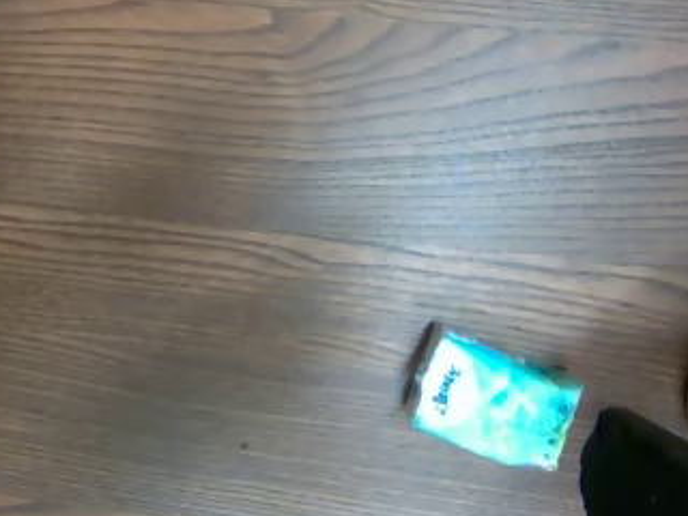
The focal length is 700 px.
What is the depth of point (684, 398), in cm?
36.2
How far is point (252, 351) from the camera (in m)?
0.38
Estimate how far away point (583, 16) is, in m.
0.37
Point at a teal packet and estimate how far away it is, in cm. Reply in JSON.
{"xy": [495, 403], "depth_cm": 34.3}
